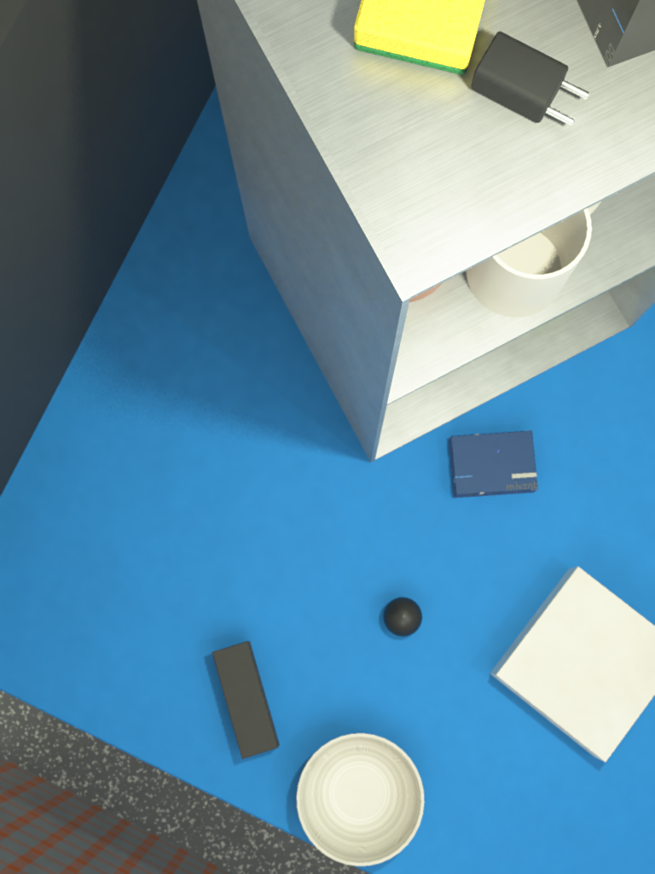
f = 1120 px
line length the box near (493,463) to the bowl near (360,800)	39 centimetres
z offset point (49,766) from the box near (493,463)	63 centimetres
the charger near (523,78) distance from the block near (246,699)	76 centimetres
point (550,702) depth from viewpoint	118 centimetres
